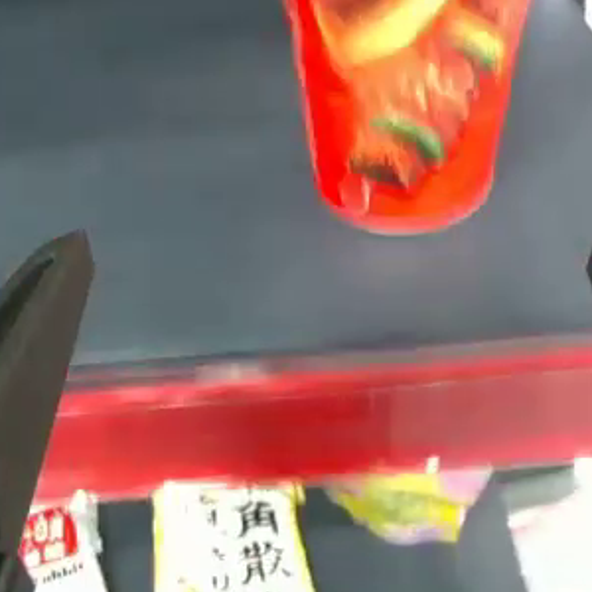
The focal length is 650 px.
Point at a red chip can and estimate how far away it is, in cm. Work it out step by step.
Position in the image: (409, 58)
Edge pixels: (300, 76), (512, 76)
Size in the image = 512 - 300 = 212 px
Actual size ~ 6.3 cm
Distance from the camera = focal length * actual size / size in the image = 650 * 6.3 / 212 = 19.3 cm
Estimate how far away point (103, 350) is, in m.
0.209
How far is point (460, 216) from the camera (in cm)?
22.5
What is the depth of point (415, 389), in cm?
20.0
